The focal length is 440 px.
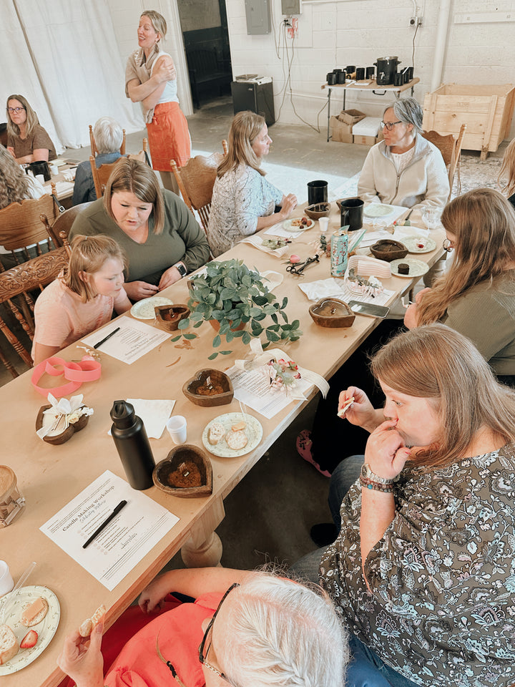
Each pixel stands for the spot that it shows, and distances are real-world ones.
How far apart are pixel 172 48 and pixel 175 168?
18.0 ft

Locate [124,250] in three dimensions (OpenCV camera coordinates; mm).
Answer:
(-650, -451, 2150)

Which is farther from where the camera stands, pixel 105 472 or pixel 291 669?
pixel 105 472

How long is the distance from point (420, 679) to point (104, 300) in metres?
1.61

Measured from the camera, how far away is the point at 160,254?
2.28 metres

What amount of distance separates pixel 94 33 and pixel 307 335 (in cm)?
715

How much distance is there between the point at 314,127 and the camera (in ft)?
21.8

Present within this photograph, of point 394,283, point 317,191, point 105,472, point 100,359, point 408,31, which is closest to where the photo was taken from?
point 105,472

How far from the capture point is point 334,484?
1.54 metres

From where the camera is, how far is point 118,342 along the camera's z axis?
67.2 inches

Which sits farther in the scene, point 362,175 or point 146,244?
point 362,175

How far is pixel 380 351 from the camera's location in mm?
1053

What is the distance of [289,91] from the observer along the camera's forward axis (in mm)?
6594

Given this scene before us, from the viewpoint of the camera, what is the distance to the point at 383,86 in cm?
507

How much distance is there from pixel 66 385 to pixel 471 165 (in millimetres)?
5019

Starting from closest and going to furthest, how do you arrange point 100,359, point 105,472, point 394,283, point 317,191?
point 105,472
point 100,359
point 394,283
point 317,191

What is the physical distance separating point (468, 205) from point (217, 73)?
8.70 meters

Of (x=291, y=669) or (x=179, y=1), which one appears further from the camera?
(x=179, y=1)

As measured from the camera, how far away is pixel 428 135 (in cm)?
312

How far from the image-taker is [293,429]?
2295mm

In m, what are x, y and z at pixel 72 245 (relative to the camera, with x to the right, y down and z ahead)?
(-0.72, -0.38, 1.71)

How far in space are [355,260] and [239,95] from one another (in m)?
5.62

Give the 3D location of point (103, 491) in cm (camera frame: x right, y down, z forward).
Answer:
(-41, 39, 118)
